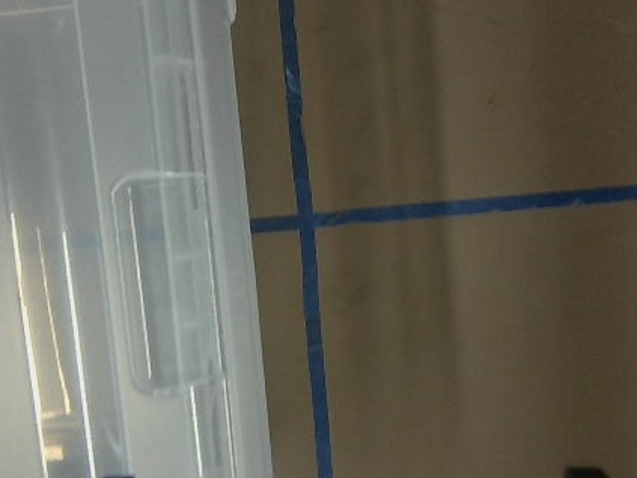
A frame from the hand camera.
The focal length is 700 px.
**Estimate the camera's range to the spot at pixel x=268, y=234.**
18.0 inches

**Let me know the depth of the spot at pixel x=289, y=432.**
18.6 inches

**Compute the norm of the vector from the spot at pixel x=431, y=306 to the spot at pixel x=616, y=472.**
6.7 inches

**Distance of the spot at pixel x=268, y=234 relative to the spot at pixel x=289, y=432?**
5.3 inches

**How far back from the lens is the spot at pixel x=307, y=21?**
17.4 inches

